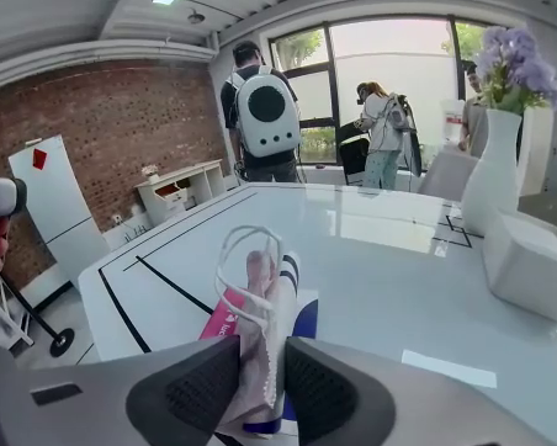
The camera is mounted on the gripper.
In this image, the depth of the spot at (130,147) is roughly 81 inches.
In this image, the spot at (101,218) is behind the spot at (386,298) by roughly 65 inches.
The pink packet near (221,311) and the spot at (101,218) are 108 inches apart.
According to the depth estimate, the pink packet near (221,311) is 6 inches from the camera.
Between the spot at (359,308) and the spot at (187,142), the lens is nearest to the spot at (359,308).
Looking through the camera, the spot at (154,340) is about 6 inches away.
